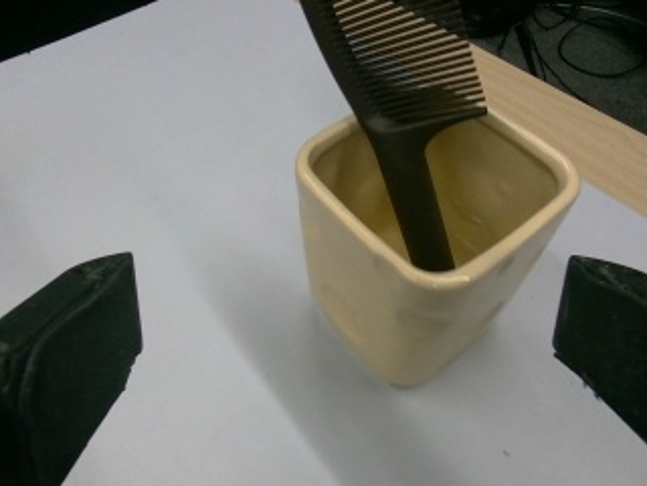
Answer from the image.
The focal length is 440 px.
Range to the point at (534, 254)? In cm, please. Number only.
16.4
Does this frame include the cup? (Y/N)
Y
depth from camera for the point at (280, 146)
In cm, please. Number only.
32.4
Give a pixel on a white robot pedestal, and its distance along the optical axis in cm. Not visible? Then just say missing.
missing
